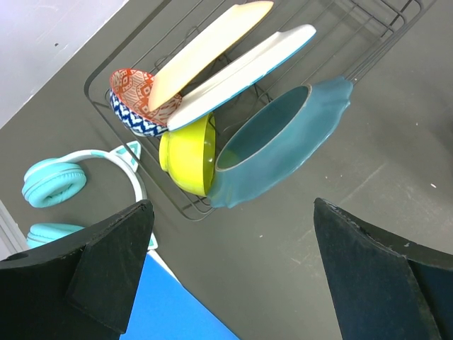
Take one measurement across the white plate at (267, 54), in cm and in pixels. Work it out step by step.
Physical size ≈ 17.5 cm
Edge pixels: (167, 124), (311, 25)
Apparent size = sqrt((311 - 167)^2 + (124 - 25)^2) = 175 px
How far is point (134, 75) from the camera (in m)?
0.40
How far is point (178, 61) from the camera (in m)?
0.29
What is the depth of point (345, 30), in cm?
42.8
